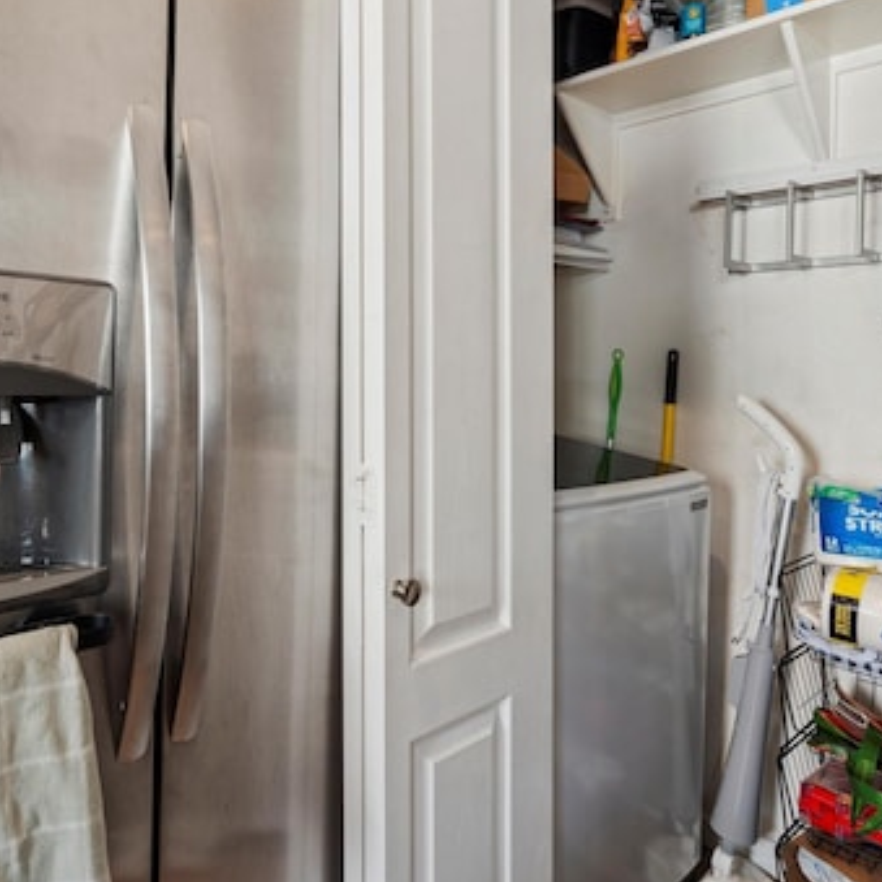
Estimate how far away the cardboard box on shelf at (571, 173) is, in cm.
176.8
